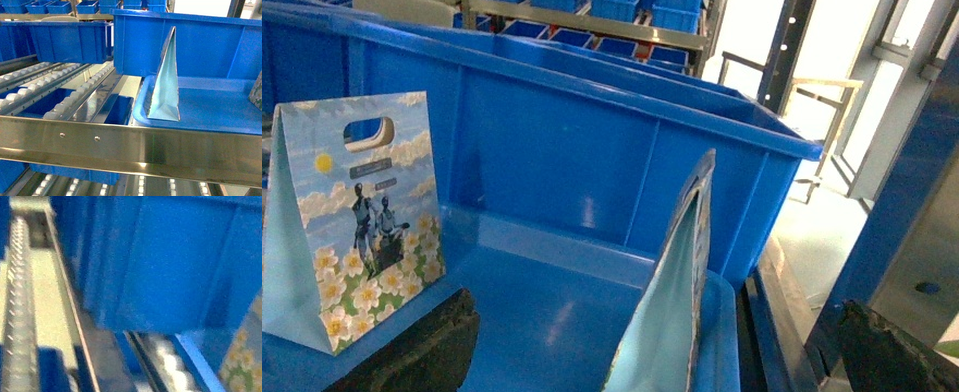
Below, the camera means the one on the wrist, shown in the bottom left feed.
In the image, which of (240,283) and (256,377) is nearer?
(256,377)

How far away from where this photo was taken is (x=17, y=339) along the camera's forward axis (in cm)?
45.5

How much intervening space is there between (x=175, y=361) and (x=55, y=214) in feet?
1.85

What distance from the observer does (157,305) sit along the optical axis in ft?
1.49

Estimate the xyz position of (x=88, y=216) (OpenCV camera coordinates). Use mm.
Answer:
(-49, -89, 492)

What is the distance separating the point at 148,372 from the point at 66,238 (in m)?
0.34

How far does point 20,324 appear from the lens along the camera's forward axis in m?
0.49

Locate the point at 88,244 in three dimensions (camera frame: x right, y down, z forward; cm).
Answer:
(-5.1, -5.8, 50.0)

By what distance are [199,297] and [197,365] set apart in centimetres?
8.9

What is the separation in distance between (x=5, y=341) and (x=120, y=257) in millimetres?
178

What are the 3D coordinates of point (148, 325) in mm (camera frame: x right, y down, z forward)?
(20, 36, 464)

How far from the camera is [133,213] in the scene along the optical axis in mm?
405

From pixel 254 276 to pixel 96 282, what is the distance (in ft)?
0.57

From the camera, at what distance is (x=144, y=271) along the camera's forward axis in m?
0.43

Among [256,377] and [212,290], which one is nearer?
[256,377]

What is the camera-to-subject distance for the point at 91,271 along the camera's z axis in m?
0.45

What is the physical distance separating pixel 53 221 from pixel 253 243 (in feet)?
1.98

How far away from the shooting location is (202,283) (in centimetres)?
45.7

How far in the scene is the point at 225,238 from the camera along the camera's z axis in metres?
0.44

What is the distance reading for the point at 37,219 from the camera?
1.11 m
